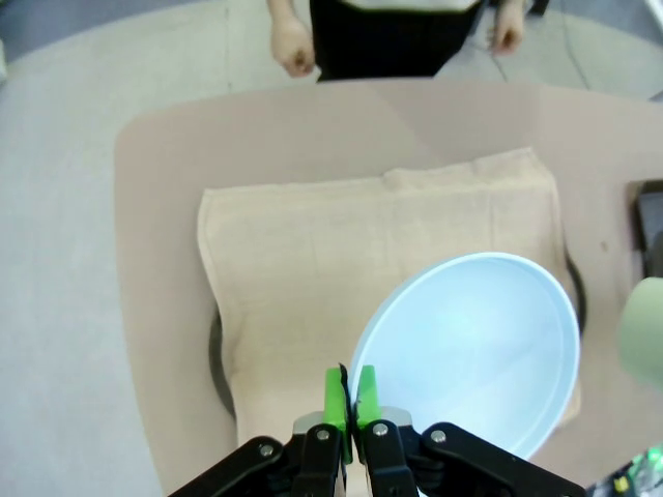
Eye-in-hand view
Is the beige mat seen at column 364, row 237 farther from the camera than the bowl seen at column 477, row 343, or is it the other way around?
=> The beige mat
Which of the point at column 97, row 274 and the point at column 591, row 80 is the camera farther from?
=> The point at column 591, row 80
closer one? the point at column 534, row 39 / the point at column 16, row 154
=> The point at column 16, row 154
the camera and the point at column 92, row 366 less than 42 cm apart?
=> Nope
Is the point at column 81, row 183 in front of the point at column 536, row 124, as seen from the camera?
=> Nope
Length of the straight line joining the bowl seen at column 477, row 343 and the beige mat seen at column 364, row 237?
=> Around 23.4 cm
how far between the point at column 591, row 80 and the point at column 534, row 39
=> Around 37.0 cm
